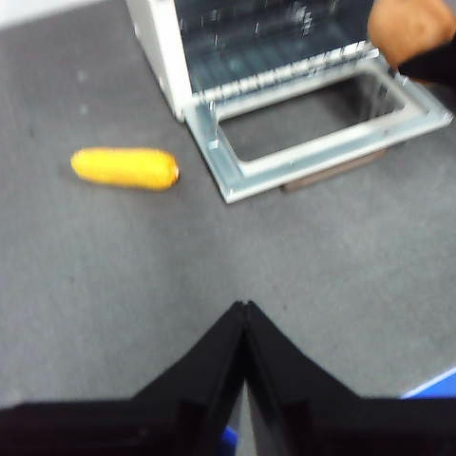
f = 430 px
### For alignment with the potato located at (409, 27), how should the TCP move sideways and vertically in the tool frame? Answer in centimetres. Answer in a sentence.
Aligning the claw with the potato located at (409, 27) in the end effector's frame takes 15.2cm to the right and 10.5cm up.

